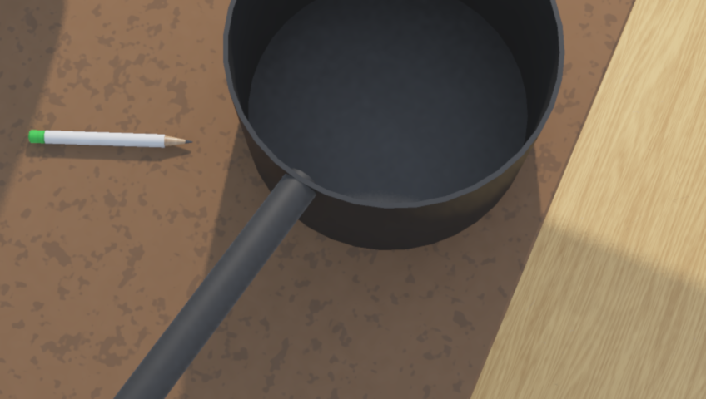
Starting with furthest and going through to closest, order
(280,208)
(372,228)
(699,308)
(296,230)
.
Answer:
(699,308), (296,230), (372,228), (280,208)

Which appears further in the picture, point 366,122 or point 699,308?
point 699,308

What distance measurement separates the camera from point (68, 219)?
79.8 centimetres

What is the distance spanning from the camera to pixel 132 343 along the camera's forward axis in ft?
2.544

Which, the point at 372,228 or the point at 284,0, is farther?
the point at 284,0

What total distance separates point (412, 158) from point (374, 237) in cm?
7.5

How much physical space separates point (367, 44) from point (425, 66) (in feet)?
0.139

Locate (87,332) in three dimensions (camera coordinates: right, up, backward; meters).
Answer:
(-0.170, -0.086, -0.777)

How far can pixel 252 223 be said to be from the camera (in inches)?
26.54

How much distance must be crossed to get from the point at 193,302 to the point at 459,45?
0.287 metres

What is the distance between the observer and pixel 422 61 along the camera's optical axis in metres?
0.824

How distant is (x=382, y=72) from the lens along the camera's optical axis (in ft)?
2.697

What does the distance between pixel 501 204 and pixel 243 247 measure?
0.210 metres

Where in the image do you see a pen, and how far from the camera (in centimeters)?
(103, 139), 80.4 centimeters

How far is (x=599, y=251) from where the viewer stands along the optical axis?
155.0 cm

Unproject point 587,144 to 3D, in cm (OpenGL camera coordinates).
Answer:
(30.7, 7.3, -158.9)

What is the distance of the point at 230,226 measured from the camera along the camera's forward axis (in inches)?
31.37

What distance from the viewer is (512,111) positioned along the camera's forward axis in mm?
815
